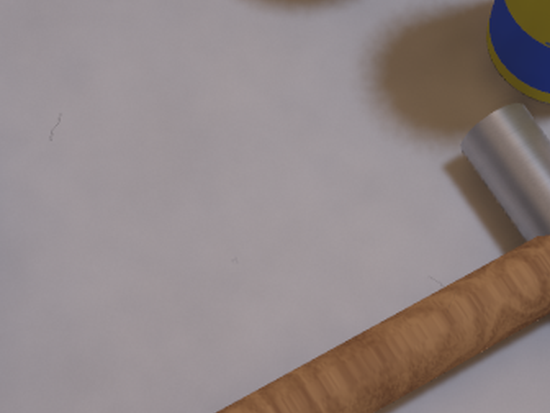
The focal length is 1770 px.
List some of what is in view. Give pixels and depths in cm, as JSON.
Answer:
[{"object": "hammer", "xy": [342, 385], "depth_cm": 55.7}]

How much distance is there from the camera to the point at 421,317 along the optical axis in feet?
1.867

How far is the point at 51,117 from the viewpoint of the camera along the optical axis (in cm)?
62.2

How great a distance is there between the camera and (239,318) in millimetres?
593

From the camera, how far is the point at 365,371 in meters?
0.559

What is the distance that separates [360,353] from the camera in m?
0.562

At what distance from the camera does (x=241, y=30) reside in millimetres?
642
